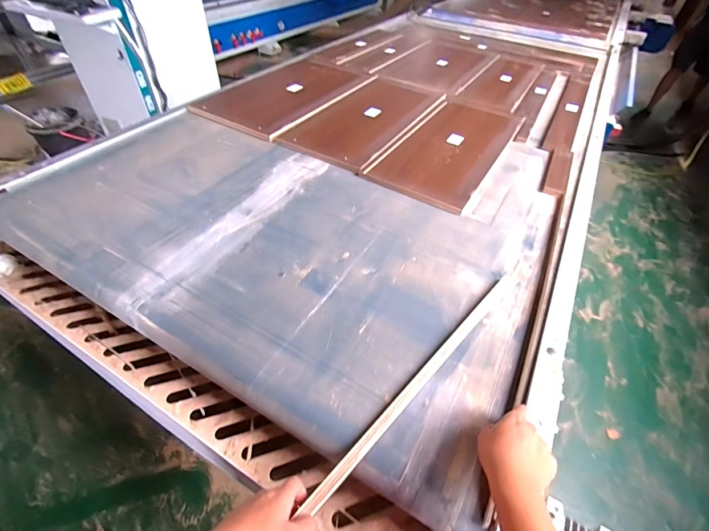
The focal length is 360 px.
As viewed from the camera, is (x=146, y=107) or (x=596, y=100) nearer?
(x=596, y=100)

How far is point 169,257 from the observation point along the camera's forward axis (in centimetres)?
79.1

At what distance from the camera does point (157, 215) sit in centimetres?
89.0

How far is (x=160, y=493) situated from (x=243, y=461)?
3.115 feet

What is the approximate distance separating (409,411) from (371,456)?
3.66 inches

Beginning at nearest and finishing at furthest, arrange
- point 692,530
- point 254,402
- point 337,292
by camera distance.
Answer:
point 254,402 → point 337,292 → point 692,530

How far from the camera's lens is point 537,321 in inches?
28.02

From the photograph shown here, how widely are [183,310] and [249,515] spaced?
420mm

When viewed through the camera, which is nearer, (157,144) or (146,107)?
(157,144)

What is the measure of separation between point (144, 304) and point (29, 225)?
375 mm

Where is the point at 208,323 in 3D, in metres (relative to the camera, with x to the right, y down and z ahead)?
(-0.283, 0.112, 0.689)

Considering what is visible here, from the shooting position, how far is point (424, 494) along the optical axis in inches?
19.95

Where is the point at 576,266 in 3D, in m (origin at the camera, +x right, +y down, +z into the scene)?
(0.513, 0.003, 0.822)

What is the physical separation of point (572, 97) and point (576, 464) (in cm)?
158.7

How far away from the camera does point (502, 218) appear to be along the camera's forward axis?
0.96 m

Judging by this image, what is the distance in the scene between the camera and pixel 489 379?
62.6 centimetres

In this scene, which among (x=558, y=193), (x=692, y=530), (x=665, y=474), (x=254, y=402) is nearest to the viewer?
(x=254, y=402)

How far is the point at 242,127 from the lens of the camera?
1212mm

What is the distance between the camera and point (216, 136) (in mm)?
1153

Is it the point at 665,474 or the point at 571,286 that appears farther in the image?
the point at 665,474

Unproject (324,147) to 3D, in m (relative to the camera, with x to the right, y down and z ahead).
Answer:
(-0.097, -0.383, 1.151)

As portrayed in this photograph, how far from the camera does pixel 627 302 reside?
214.4cm

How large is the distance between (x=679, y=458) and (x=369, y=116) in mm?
1901
